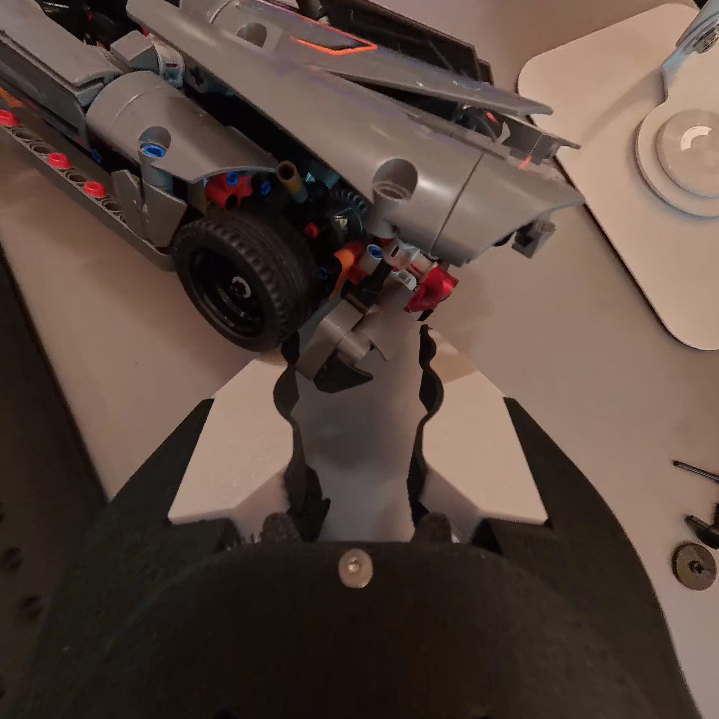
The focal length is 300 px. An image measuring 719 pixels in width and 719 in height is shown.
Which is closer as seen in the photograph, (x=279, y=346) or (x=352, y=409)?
(x=279, y=346)

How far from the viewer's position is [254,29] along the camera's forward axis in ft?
0.280

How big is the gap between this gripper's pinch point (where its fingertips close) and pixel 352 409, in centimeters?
4.6

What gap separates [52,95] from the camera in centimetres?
9.6

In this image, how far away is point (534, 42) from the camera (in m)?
0.213

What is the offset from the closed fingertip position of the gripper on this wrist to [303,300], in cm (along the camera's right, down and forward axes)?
(-1.8, -0.4, -5.6)

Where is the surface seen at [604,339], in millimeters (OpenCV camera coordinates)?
(150, -12, 185)

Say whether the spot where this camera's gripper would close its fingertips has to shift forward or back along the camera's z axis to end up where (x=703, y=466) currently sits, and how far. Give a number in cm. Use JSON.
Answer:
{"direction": "forward", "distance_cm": 2.5}

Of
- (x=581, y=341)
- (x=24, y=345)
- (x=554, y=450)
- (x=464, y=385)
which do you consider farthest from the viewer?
(x=581, y=341)

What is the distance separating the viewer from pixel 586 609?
0.158ft

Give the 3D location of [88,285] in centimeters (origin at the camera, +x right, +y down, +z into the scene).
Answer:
(-15.1, -4.2, 16.9)

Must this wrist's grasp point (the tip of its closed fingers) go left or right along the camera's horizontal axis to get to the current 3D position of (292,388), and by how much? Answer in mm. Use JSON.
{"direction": "left", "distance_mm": 24}

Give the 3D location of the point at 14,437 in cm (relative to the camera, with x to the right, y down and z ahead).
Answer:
(-15.8, 3.6, 13.8)

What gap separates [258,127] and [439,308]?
124mm

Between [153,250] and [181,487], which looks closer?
[181,487]

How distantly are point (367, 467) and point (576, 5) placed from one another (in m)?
0.357

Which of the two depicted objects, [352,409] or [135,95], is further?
[352,409]

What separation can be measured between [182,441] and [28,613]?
0.454ft

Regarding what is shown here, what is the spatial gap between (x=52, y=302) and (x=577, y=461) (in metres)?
0.308

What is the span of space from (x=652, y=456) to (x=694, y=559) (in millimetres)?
56

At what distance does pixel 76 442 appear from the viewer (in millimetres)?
152

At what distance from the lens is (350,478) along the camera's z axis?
16.4cm

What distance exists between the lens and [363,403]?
6.70 inches

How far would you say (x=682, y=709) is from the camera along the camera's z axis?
40mm

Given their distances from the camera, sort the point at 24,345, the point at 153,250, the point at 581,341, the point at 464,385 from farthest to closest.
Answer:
the point at 581,341 → the point at 24,345 → the point at 153,250 → the point at 464,385

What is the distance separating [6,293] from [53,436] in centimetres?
8.0

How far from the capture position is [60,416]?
15.1 cm
